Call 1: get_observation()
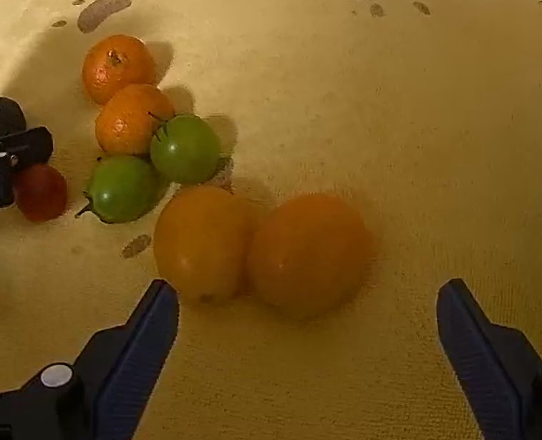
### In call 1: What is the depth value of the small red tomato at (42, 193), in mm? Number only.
180

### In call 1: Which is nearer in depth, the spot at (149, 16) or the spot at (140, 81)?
spot at (140, 81)

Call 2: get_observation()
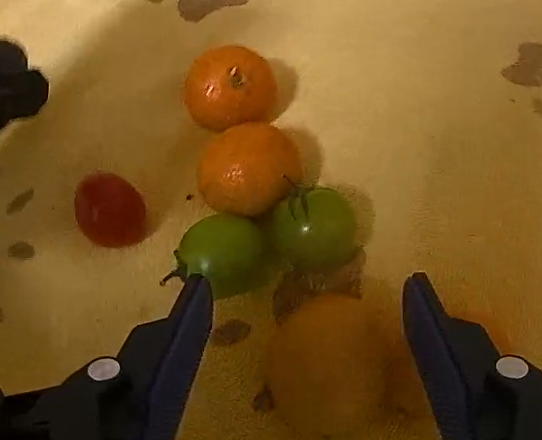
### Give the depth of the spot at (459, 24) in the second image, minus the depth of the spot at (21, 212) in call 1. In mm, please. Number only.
28

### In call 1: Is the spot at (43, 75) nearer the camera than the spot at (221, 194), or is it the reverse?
spot at (221, 194)

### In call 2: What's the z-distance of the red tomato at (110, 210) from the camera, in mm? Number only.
146

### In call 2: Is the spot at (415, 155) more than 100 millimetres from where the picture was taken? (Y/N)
Y.

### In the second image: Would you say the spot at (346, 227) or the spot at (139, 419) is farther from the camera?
spot at (346, 227)

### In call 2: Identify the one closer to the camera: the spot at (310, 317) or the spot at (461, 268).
spot at (310, 317)

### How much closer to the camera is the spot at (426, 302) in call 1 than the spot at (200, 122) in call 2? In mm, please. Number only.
40

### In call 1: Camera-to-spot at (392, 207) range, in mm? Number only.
156

